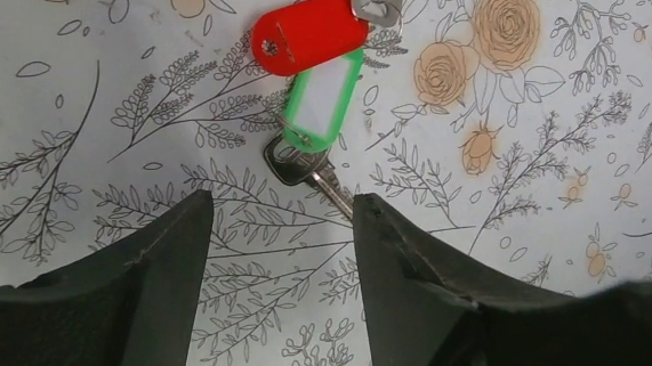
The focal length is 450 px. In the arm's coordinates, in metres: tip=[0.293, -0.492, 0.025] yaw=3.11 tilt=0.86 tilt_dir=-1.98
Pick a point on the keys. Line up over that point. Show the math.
Keys: at (311, 32)
Going straight down, the gripper lands at: (268, 197)
Offset right in the picture ≈ 0.012 m
Offset up in the picture ≈ 0.057 m
Picture right, in the arm's axes = (cos(yaw), sin(yaw)) = (cos(3.11), sin(3.11)) = (-1.000, 0.032)
Picture up, in the arm's axes = (-sin(yaw), cos(yaw)) = (-0.032, -1.000)
Move = offset right × picture right + offset up × picture up = 0.012 × (-1.000, 0.032) + 0.057 × (-0.032, -1.000) = (-0.014, -0.057) m
Target = tip + move = (0.293, -0.492) + (-0.014, -0.057) = (0.279, -0.549) m
Distance to move = √((-0.014)² + (-0.057)²) = 0.059 m
Lined up already (within 0.02 m)? 0.059 ≥ 0.02, so no
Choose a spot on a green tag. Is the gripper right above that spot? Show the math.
Green tag: at (322, 103)
Going straight down, the gripper lands at: (268, 197)
Offset right in the picture ≈ 0.019 m
Offset up in the picture ≈ 0.034 m
Picture right, in the arm's axes = (cos(yaw), sin(yaw)) = (cos(3.11), sin(3.11)) = (-1.000, 0.032)
Picture up, in the arm's axes = (-sin(yaw), cos(yaw)) = (-0.032, -1.000)
Move = offset right × picture right + offset up × picture up = 0.019 × (-1.000, 0.032) + 0.034 × (-0.032, -1.000) = (-0.020, -0.033) m
Target = tip + move = (0.293, -0.492) + (-0.020, -0.033) = (0.273, -0.525) m
Distance to move = √((-0.020)² + (-0.033)²) = 0.039 m
Lined up (within 0.02 m)? 0.039 ≥ 0.02, so no
